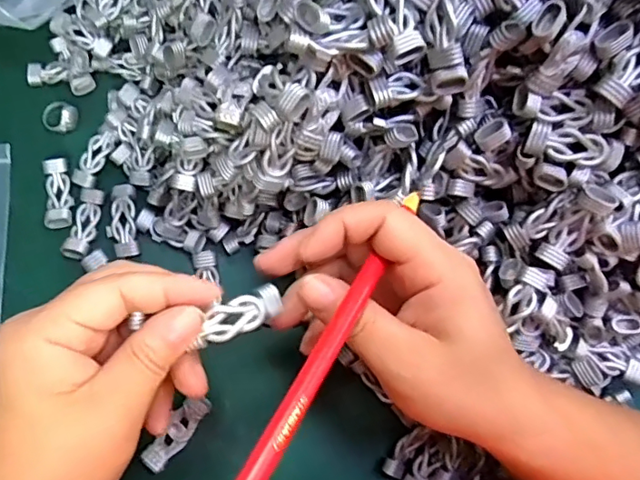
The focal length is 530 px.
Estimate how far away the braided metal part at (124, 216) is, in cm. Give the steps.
Edge pixels: (120, 184), (125, 258)
Physical size ≈ 4.6 cm
Size in pixels = √((125 - 120)² + (258 - 184)²) = 74 px
Depth = focal length × physical size / size in pixels = 530 × 4.6 / 74 = 32.9 cm
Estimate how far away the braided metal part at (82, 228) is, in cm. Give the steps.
Edge pixels: (97, 188), (72, 259)
Physical size ≈ 4.6 cm
Size in pixels = √((97 - 72)² + (259 - 188)²) = 75 px
Depth = focal length × physical size / size in pixels = 530 × 4.6 / 75 = 32.5 cm
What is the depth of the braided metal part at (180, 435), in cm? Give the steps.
Edge pixels: (204, 398), (150, 470)
Physical size ≈ 5.2 cm
Size in pixels = √((204 - 150)² + (470 - 398)²) = 90 px
Depth = focal length × physical size / size in pixels = 530 × 5.2 / 90 = 30.6 cm
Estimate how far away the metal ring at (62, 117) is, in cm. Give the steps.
Edge pixels: (41, 117), (79, 117)
Physical size ≈ 2.4 cm
Size in pixels = 79 - 41 = 38 px
Depth = focal length × physical size / size in pixels = 530 × 2.4 / 38 = 33.5 cm
